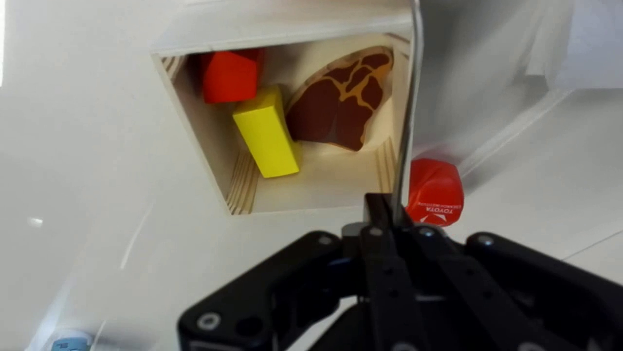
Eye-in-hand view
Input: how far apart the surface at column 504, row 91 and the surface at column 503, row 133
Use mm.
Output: It's about 40 mm.
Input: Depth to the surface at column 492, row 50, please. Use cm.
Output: The surface at column 492, row 50 sits about 23.7 cm away.
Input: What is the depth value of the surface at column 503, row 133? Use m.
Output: 0.284 m from the camera.
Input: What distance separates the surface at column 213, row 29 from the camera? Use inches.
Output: Close to 7.3 in.
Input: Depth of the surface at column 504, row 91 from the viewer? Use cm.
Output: It's roughly 25.8 cm from the lens.
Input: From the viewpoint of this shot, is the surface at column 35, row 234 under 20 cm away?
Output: nope
